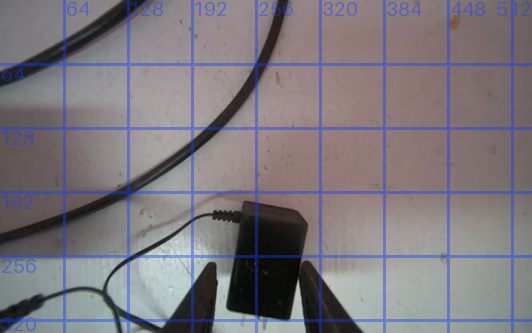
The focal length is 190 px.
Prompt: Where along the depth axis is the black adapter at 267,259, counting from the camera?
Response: roughly 93 mm

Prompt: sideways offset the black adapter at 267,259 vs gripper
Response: right 7 mm

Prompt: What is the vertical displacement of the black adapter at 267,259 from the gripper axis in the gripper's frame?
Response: up 7 mm

